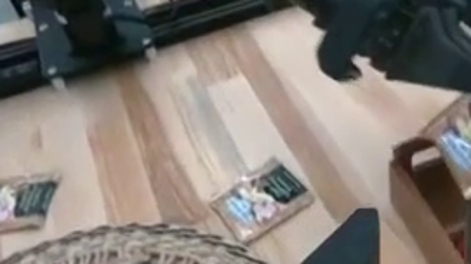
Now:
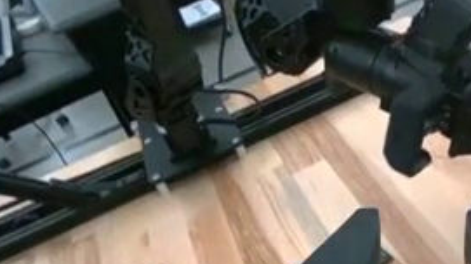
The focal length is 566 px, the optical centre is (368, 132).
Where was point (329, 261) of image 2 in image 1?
on the gripper
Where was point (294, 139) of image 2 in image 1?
[211, 48]
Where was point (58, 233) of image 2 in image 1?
out of view
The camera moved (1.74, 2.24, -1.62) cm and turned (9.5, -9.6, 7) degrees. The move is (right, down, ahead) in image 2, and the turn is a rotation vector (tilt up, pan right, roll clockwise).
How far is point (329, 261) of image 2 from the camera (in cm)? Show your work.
In image 1: it moves with the camera, so can't triangulate
Depth ≈ 8.1 cm
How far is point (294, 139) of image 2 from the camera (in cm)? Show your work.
In image 1: (211, 48)
Lens distortion: small
Without the rotation = (211, 48) rotated by (-9.5, 9.6, -7) degrees = (307, 157)
Disparity in y = 157 - 139 = 18 px
Pixels from centre = 157 - 132 = 25 px
Depth = (focal length × move down - pixels from centre × move ahead) / disparity = (566 × 2.24 - 25 × (-1.62)) / 18 = (1267.84 - (-40.5)) / 18 = 1308.34 / 18 = 72.7 cm
